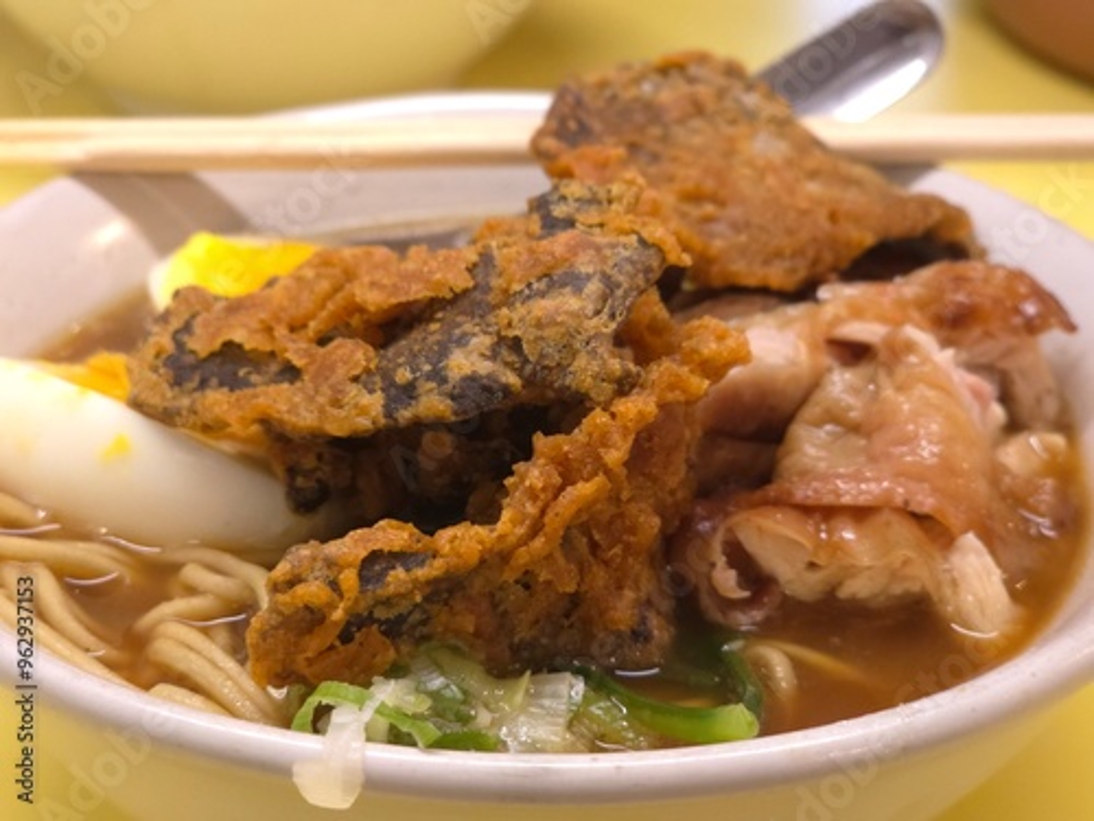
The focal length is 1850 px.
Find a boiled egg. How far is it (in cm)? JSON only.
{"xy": [226, 266], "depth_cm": 32.2}
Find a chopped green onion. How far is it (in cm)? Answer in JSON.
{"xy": [677, 714], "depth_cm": 24.4}
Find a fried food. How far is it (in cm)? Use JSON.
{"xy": [528, 550], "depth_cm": 23.6}
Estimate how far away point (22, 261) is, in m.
0.318
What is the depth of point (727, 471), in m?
0.284
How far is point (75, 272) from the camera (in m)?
0.326
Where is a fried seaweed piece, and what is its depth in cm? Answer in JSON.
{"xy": [414, 327], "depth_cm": 25.7}
